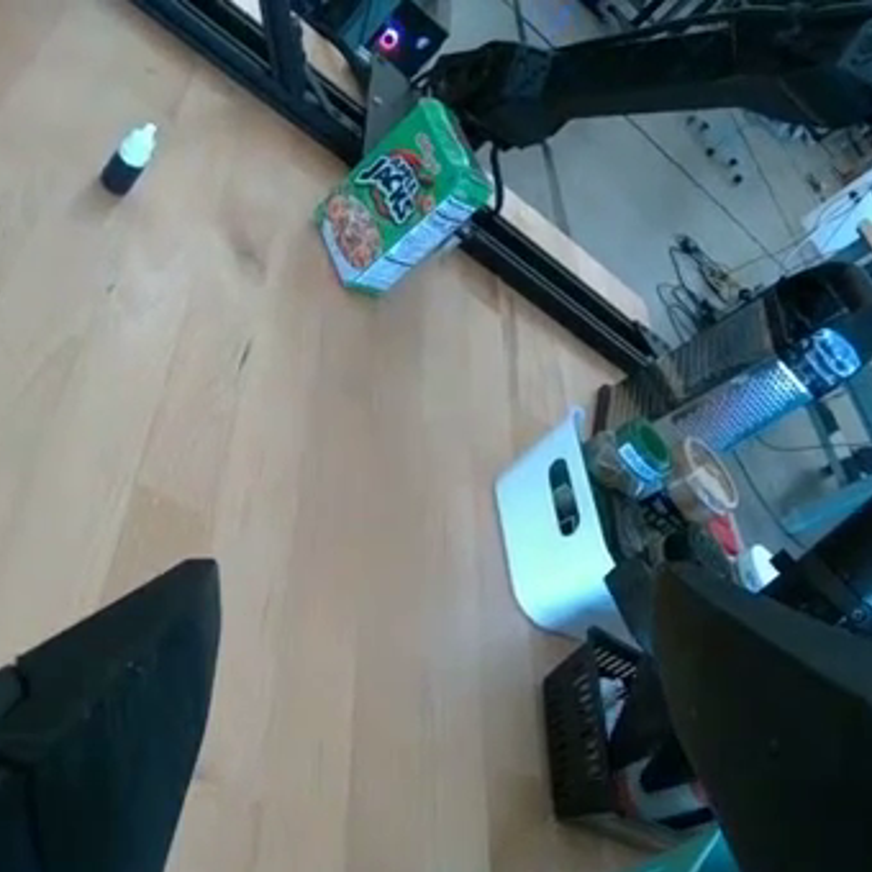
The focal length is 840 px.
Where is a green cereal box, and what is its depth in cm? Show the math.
Location: (411, 193)
Edges: (334, 264), (464, 141)
Apparent span = sqrt((464 - 334)**2 + (264 - 141)**2) = 179 px
True span ~ 12.6 cm
Depth = focal length * true span / apparent span = 840 * 12.6 / 179 = 59.1 cm
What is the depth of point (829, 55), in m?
0.45
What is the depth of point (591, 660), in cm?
49.9
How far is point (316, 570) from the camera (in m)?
0.46
